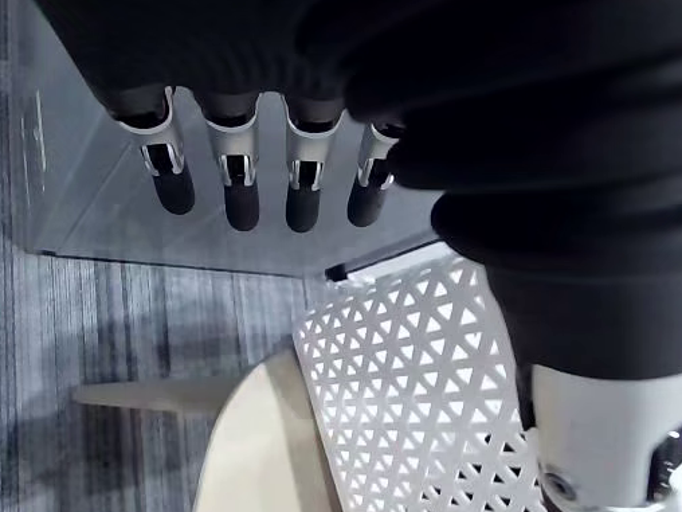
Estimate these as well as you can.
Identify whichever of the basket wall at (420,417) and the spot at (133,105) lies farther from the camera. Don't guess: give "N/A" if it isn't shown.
In terms of distance to the camera, between the basket wall at (420,417) and the spot at (133,105) the larger belongs to the basket wall at (420,417).
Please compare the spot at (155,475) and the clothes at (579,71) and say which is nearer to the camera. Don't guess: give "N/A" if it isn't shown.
N/A
